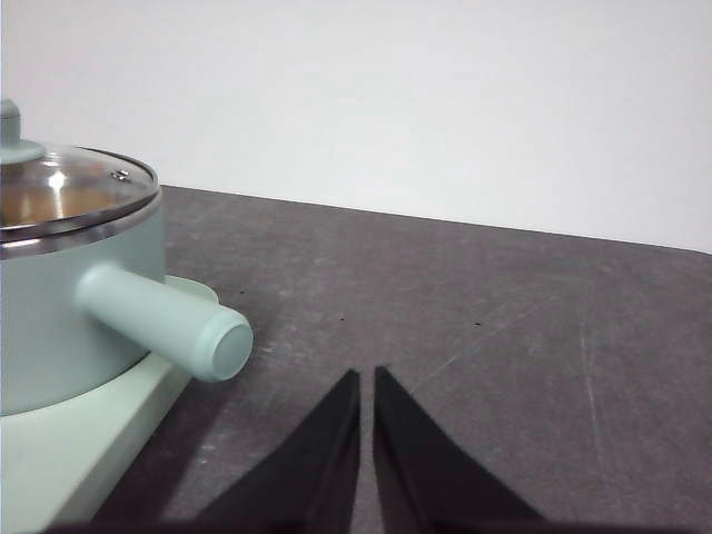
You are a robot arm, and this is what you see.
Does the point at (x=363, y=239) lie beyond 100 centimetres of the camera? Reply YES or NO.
NO

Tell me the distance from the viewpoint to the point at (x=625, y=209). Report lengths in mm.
704 millimetres

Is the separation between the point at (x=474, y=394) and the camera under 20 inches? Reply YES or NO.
YES

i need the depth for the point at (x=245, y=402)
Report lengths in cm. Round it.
35 centimetres

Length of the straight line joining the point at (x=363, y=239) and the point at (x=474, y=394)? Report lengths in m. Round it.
0.31 metres

